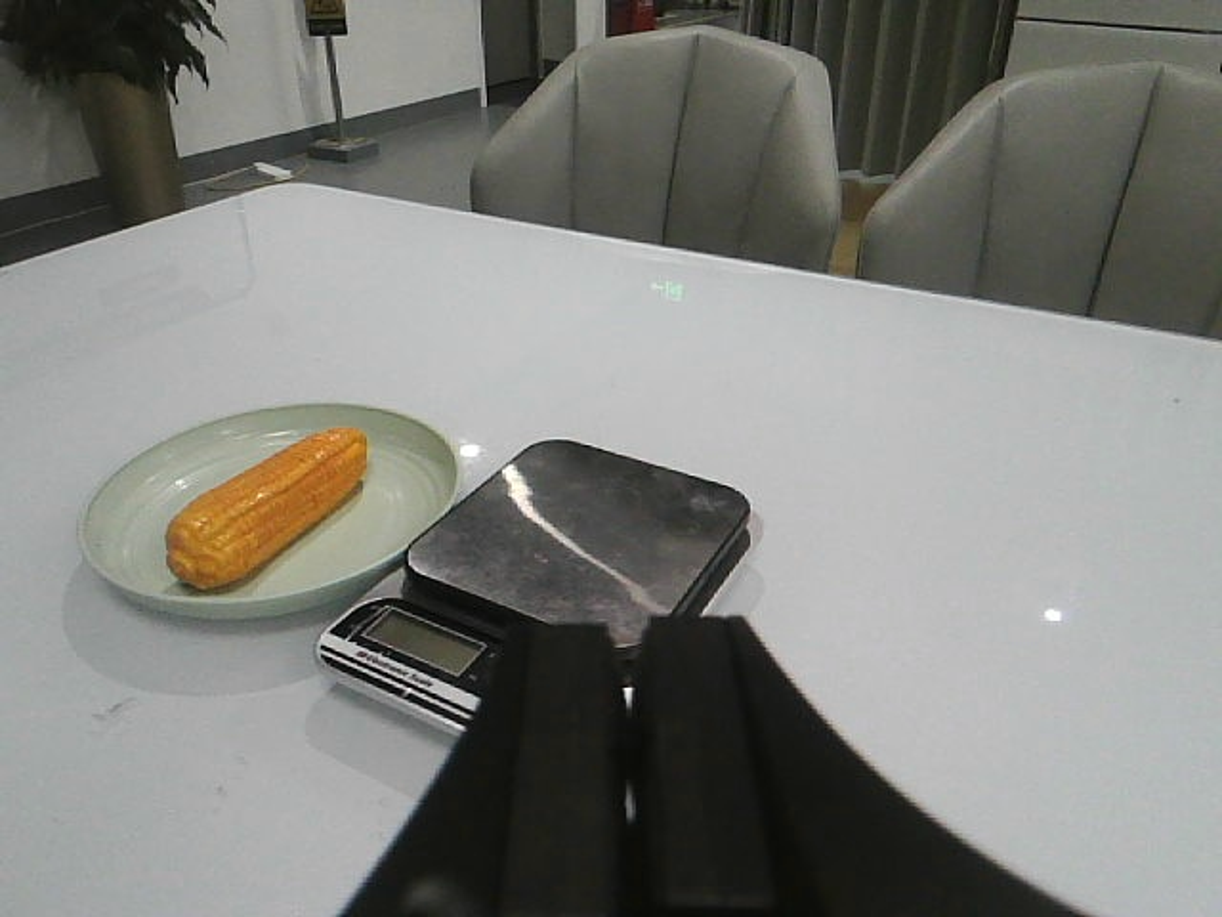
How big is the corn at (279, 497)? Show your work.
Actual span ≈ 12.7 cm
Edges: (171, 570), (365, 441)
Span in pixels = √((365 − 171)² + (570 − 441)²) = 233 px
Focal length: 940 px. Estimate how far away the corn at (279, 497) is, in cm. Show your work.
Distance from the camera = focal length × actual span / span in pixels = 940 × 12.7 / 233 = 51.2 cm
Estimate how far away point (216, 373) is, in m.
0.709
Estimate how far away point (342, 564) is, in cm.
49.1
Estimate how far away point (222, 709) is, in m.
0.417
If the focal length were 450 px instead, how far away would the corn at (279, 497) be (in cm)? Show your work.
Distance from the camera = focal length × actual span / span in pixels = 450 × 12.7 / 233 = 24.5 cm
